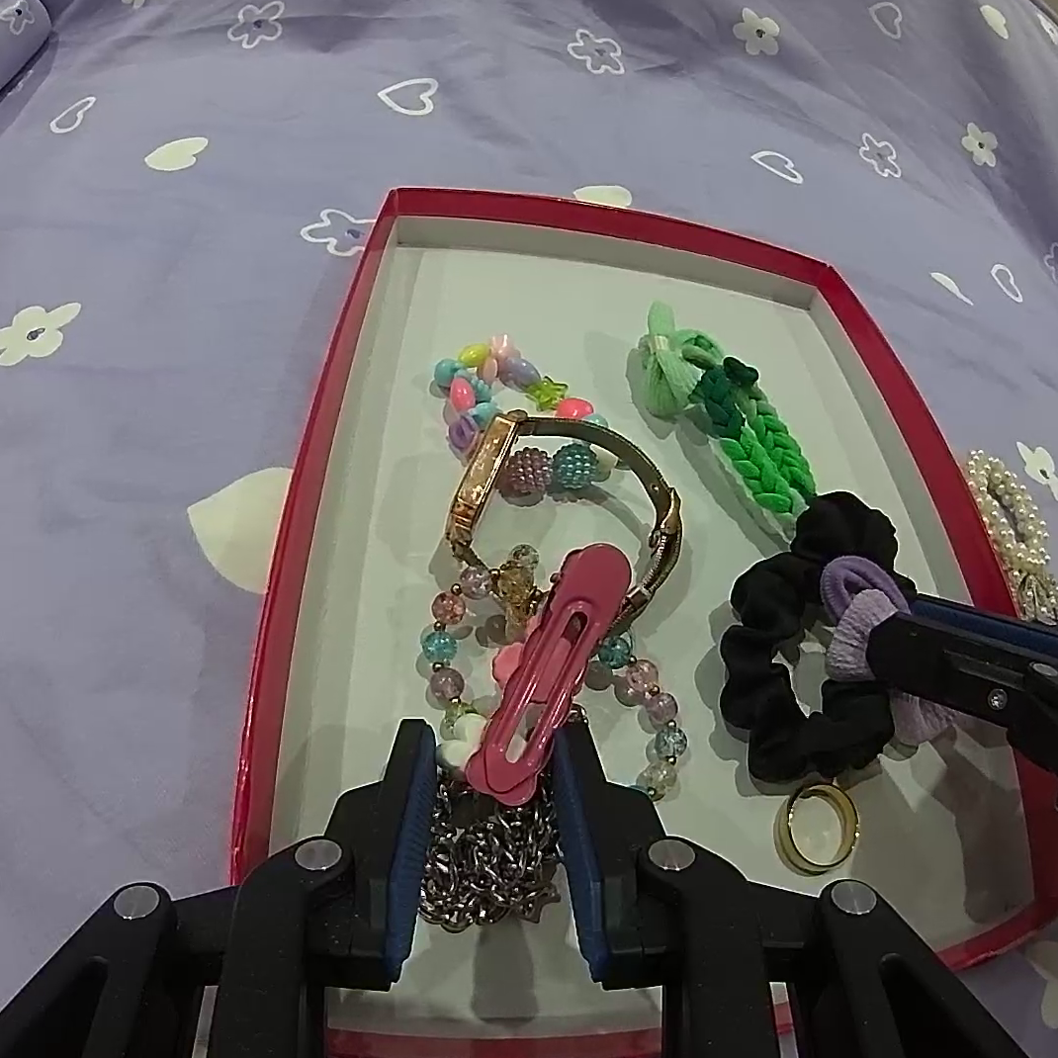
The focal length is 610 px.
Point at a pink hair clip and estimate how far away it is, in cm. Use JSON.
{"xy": [551, 668], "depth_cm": 12.6}
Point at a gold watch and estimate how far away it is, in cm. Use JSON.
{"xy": [491, 471], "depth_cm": 14.9}
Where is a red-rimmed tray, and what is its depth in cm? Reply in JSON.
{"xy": [284, 619], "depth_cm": 12.6}
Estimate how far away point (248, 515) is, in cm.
15.6
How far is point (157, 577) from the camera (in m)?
0.14
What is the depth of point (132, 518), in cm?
14.9
